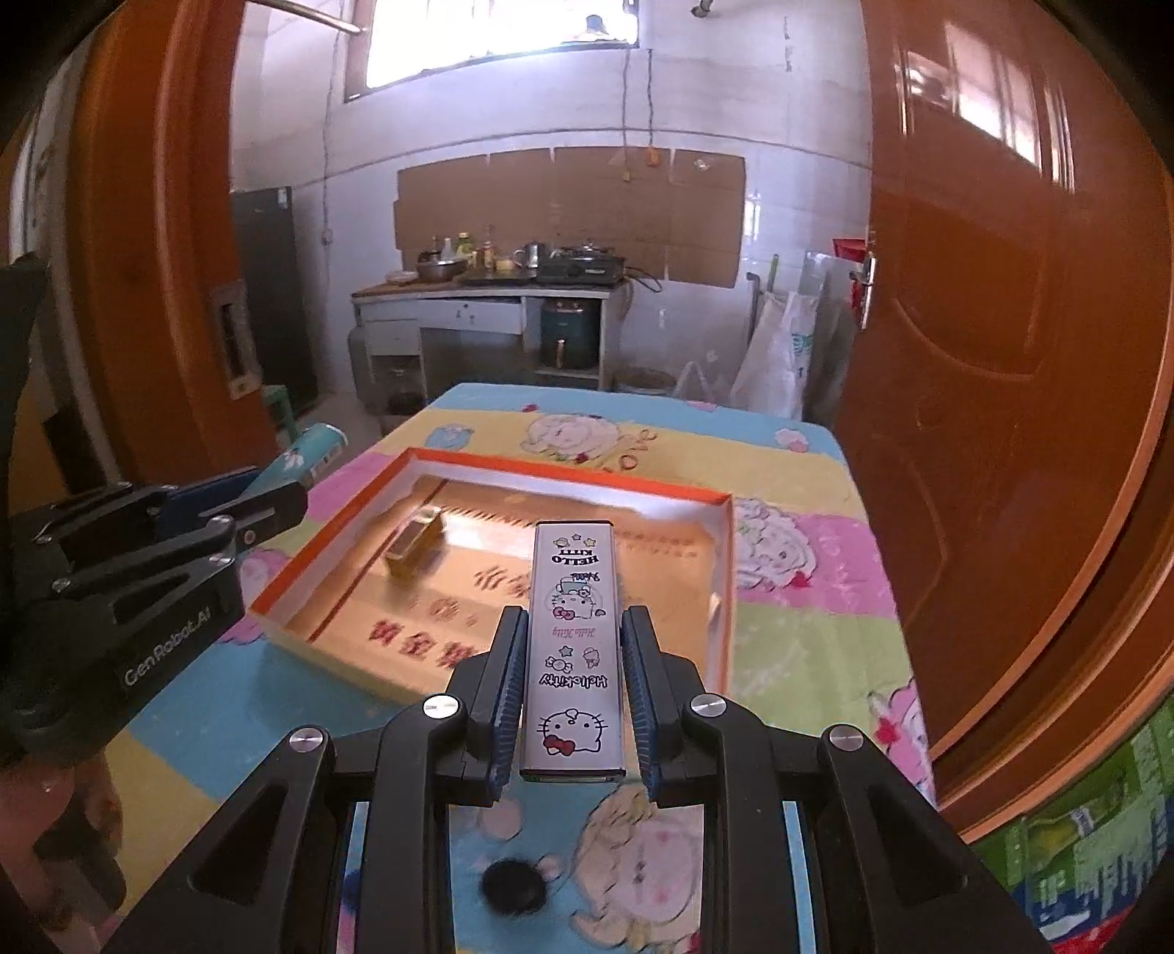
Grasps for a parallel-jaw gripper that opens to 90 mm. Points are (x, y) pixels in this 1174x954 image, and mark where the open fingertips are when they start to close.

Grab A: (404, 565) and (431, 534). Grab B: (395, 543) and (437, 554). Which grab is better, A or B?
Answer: B

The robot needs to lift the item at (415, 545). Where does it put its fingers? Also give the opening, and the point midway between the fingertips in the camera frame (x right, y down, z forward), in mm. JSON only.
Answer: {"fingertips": [[379, 584], [451, 517]], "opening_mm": 89, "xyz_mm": [-126, 36, 335]}

